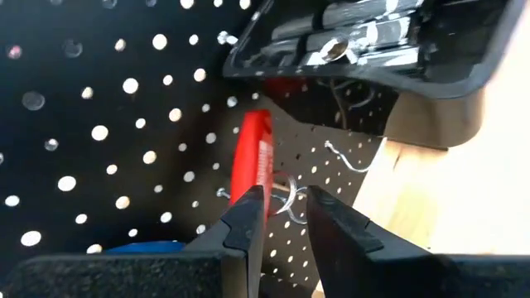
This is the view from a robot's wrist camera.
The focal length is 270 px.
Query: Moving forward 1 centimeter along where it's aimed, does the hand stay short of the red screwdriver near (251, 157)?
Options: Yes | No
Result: Yes
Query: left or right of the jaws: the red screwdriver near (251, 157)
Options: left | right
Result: left
